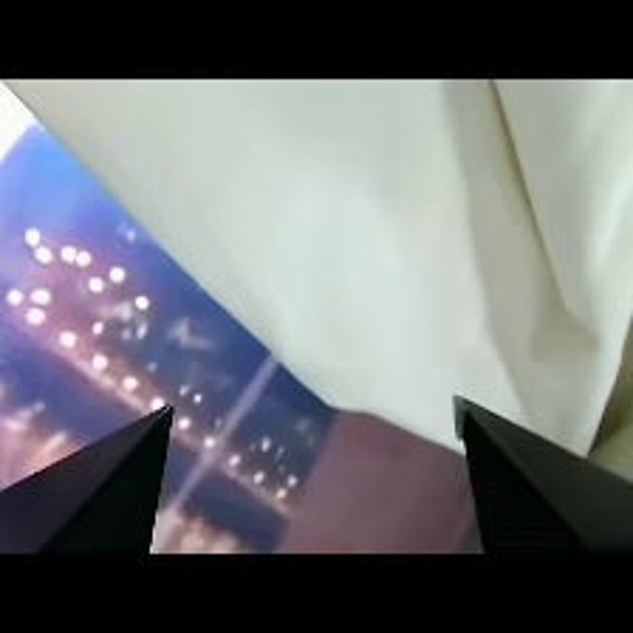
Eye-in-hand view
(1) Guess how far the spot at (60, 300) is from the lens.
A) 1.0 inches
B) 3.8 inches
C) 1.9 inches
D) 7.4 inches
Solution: D)
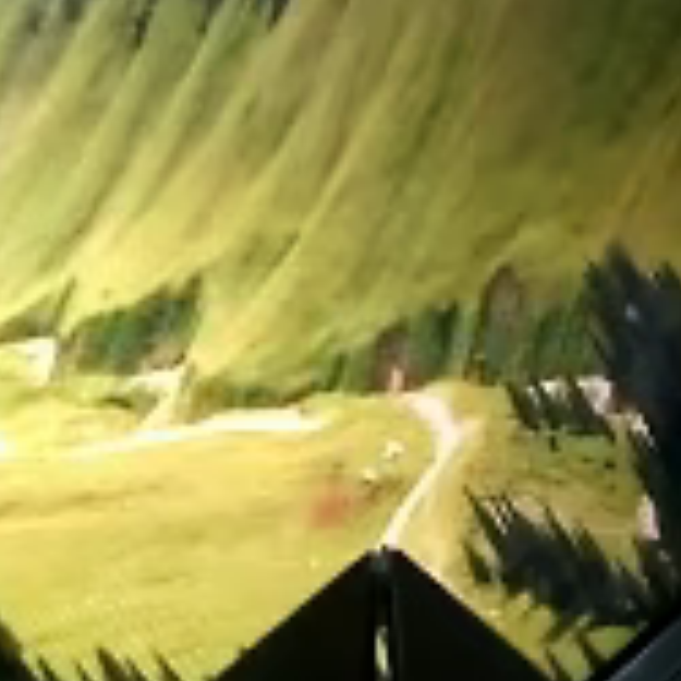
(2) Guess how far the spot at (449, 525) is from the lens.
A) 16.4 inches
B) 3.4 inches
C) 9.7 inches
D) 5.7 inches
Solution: A)
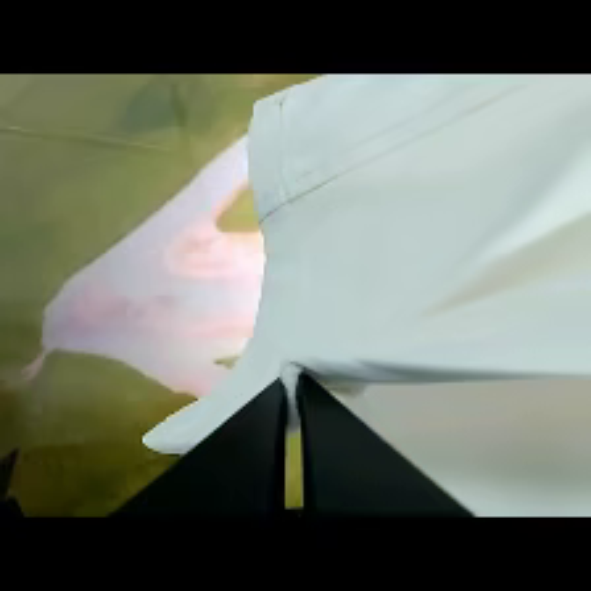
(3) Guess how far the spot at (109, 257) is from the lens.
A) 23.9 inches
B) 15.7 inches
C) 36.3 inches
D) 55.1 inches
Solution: B)
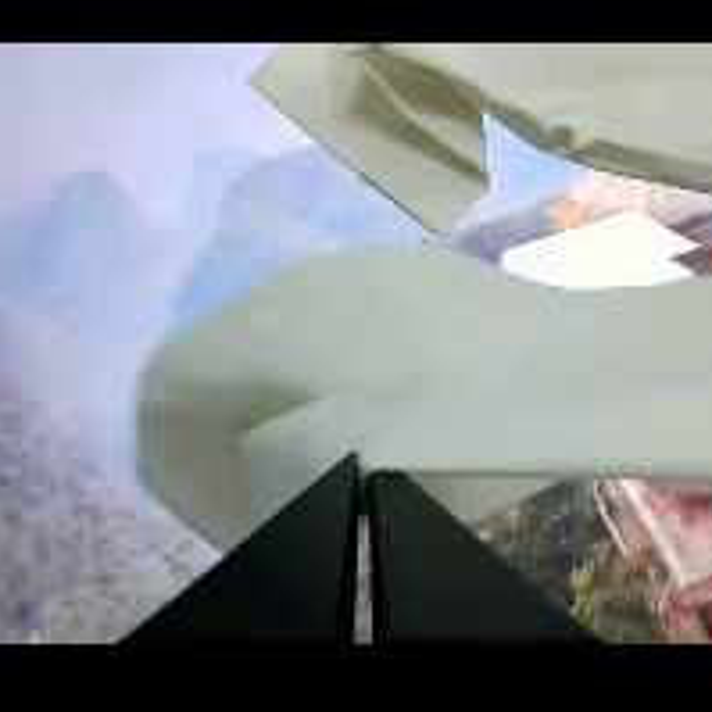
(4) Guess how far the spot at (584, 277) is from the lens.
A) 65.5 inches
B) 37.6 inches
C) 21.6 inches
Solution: C)
